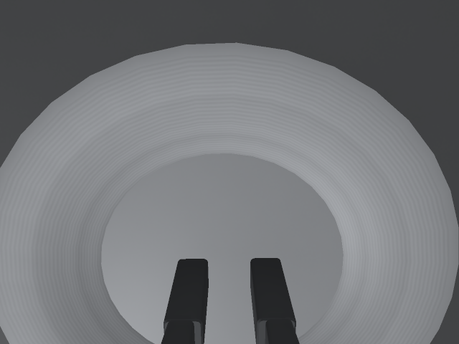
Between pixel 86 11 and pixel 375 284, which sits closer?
pixel 86 11

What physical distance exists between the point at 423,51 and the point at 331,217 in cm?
6.3

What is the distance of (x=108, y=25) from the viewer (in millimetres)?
116

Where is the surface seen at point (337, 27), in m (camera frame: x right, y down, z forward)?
(0.034, -0.046, 0.117)

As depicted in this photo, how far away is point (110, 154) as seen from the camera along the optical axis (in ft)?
0.391

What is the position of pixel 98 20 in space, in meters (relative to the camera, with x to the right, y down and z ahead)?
(-0.041, -0.047, 0.116)

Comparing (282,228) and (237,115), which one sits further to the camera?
(282,228)

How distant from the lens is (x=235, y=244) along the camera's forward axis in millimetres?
138

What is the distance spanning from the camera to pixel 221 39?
11.8 centimetres

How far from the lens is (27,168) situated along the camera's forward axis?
115 millimetres

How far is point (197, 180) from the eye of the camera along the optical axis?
0.425 feet

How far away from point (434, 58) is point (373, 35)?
2.2 cm

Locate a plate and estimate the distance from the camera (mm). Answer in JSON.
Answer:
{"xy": [225, 199], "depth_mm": 132}

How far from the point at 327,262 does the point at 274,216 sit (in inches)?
1.13

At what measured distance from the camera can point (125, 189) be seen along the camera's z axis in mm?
129

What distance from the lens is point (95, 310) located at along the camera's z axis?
14.4 cm

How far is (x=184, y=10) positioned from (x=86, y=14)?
30 millimetres
